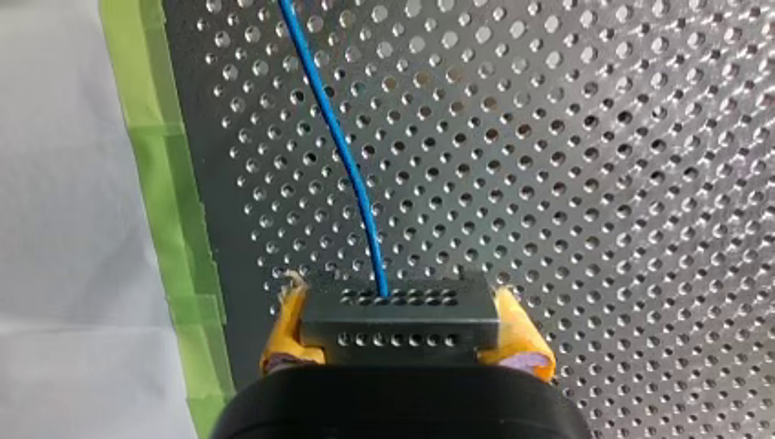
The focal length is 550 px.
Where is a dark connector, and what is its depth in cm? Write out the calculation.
Pixel: (403, 308)
Edge pixels: (302, 320), (496, 320)
Size in pixels = 496 − 302 = 194 px
Actual size ≈ 4.2 cm
Depth = focal length × actual size / size in pixels = 550 × 4.2 / 194 = 11.9 cm
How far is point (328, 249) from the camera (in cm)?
38.7
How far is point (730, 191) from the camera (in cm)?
34.7
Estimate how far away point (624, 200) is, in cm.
35.5
